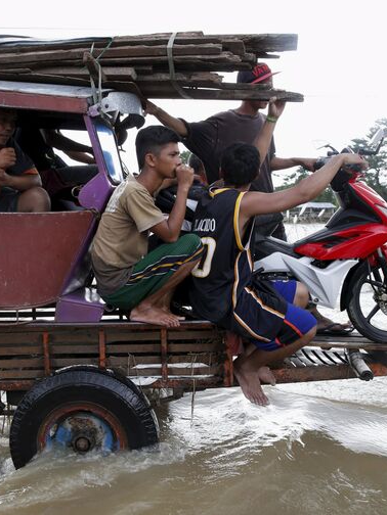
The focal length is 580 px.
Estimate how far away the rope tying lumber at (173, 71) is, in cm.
336.9
